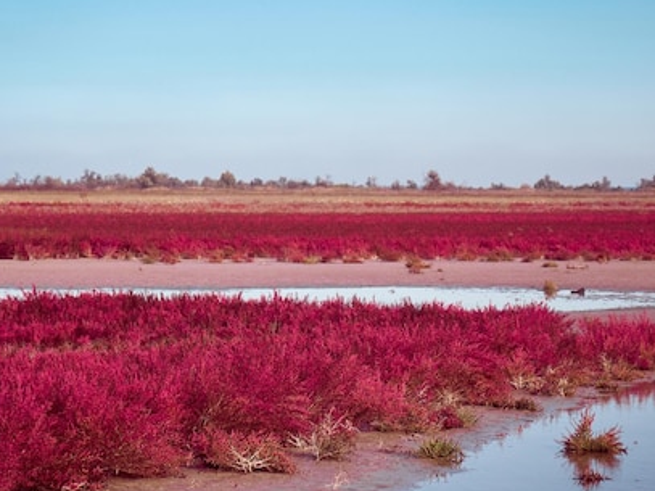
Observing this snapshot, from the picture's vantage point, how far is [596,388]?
14.3 m

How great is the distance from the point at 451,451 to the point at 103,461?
2962 millimetres

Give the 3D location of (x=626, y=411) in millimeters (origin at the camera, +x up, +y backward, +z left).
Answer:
(-1738, -12616, -3132)

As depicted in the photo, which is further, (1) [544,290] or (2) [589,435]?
(1) [544,290]

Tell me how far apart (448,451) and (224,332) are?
5384mm

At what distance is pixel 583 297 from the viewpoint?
26231 mm

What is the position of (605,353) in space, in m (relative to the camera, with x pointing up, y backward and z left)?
(-1.40, -15.66, -3.61)

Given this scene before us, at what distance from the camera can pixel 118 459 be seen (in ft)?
28.7

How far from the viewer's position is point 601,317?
21070mm

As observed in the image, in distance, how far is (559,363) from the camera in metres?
14.9

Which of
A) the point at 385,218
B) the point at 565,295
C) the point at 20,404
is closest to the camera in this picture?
the point at 20,404

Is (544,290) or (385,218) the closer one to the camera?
(544,290)

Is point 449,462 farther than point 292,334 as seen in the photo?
No

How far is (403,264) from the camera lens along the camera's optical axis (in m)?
35.5

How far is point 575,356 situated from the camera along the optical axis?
1525 cm

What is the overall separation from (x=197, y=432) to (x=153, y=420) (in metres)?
0.70

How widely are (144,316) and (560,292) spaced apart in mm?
13945

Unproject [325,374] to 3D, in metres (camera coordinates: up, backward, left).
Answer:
(-1.21, -11.18, 0.01)

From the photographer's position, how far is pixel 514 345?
48.5 feet

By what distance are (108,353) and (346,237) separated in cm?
3297

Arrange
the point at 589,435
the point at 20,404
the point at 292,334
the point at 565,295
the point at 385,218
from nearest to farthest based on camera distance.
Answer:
the point at 20,404
the point at 589,435
the point at 292,334
the point at 565,295
the point at 385,218

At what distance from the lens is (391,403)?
11303 millimetres

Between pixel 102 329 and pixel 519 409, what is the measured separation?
17.8ft
